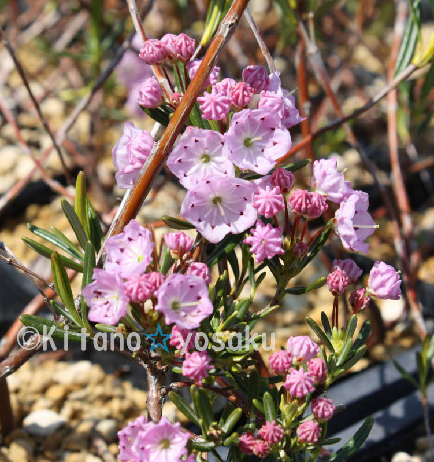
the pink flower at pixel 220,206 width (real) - 0.6 inches
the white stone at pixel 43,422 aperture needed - 0.3 inches
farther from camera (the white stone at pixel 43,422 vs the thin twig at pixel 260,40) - the white stone
